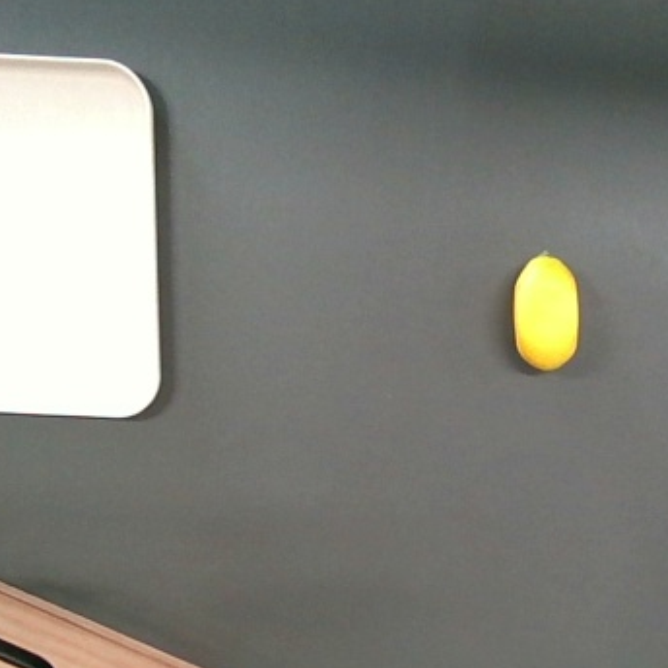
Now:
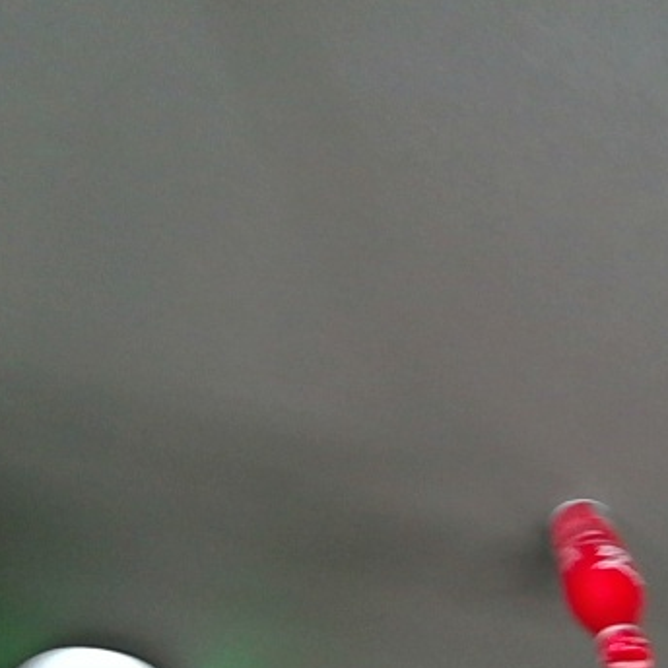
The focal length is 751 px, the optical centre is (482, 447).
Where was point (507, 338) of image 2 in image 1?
out of view
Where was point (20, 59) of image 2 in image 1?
[421, 474]
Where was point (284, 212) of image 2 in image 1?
[633, 548]
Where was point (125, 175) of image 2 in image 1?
[504, 543]
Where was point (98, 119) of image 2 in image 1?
[481, 506]
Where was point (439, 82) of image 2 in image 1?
out of view
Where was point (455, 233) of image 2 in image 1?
out of view
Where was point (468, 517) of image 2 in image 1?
out of view
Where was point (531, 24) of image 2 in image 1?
out of view
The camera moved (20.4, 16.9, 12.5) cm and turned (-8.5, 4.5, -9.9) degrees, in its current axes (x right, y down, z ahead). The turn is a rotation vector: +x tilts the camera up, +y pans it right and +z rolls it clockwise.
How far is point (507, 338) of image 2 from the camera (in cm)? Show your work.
Match in image 1: out of view, so can't triangulate
Estimated depth ≈ 54.9 cm
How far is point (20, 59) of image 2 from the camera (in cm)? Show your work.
Match in image 1: (421, 474)
Lens distortion: too large to triangulate
Estimated depth ≈ 47.4 cm
